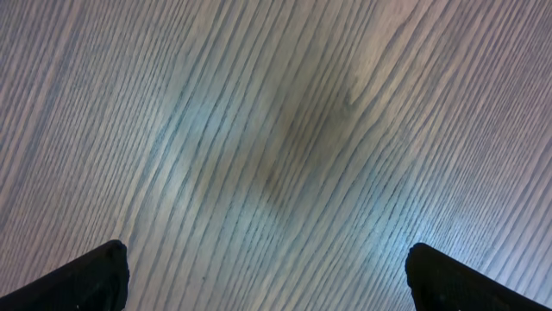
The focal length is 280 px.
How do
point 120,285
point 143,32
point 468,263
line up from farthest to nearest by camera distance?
point 468,263
point 143,32
point 120,285

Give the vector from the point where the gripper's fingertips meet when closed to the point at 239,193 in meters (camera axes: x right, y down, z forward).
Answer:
(-0.026, -0.005, 0.122)

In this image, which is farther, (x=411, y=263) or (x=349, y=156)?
(x=349, y=156)

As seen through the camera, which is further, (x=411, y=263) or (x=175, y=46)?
(x=175, y=46)

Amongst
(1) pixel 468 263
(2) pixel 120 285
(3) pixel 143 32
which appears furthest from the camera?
(1) pixel 468 263

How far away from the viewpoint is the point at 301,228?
221 millimetres

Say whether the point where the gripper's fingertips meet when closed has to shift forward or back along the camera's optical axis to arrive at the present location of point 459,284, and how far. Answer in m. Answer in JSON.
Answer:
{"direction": "back", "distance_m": 0.025}

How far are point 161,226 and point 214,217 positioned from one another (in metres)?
0.042

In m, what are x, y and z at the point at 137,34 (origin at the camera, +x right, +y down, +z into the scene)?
(-0.098, -0.087, 0.201)

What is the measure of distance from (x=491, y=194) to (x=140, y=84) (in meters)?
0.286

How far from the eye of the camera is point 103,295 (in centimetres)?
8.1

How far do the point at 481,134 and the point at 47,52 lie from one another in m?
0.332

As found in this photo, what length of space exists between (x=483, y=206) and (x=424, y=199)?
50mm

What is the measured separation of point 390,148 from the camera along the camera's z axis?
0.216 metres

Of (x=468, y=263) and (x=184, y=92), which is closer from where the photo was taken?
(x=184, y=92)

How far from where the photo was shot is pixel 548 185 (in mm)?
224

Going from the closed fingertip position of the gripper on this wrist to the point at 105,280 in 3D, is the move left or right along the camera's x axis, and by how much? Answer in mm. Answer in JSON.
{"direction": "left", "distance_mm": 49}

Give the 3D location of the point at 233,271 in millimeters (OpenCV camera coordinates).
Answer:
(-32, 94, 224)

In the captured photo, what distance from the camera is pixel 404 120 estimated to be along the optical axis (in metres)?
0.214

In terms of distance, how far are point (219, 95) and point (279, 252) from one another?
131mm

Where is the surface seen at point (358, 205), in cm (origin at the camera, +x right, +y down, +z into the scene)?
(6.7, 4.0, 22.0)

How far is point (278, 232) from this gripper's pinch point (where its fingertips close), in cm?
12.9

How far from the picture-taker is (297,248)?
0.223 meters

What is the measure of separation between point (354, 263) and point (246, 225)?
9.3 cm

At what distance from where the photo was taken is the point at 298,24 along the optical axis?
0.666 feet

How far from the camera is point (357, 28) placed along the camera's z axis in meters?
0.205

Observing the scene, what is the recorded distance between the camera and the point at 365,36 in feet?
0.674
